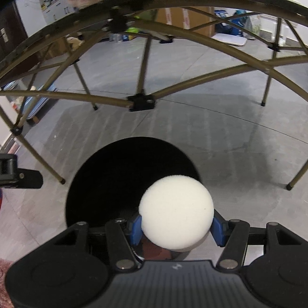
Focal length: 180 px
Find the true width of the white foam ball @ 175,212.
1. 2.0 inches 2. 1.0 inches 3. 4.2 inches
1. 2.0 inches
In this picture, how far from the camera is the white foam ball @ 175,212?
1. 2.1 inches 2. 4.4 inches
2. 4.4 inches
